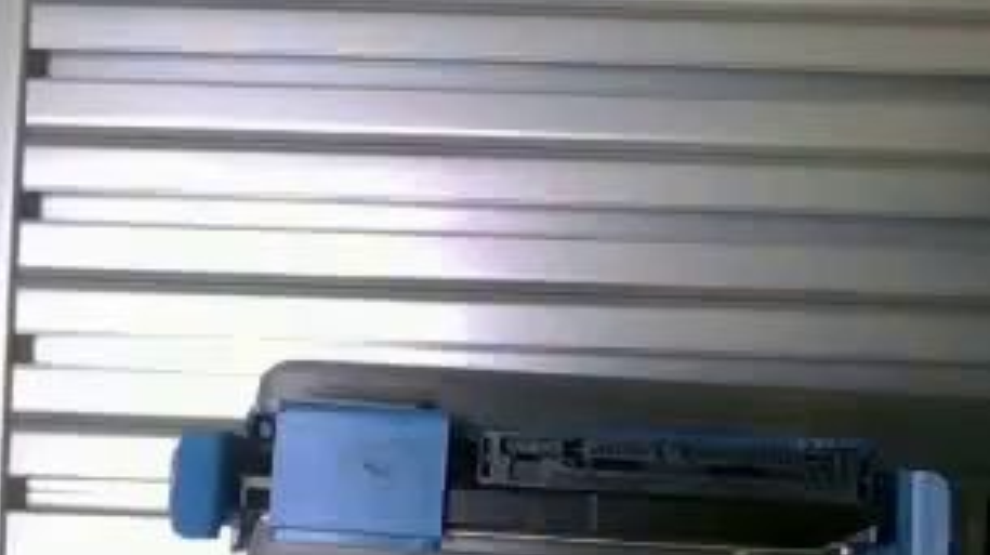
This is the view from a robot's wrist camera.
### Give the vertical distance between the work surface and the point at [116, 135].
0.0 cm

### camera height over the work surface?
34.7 cm

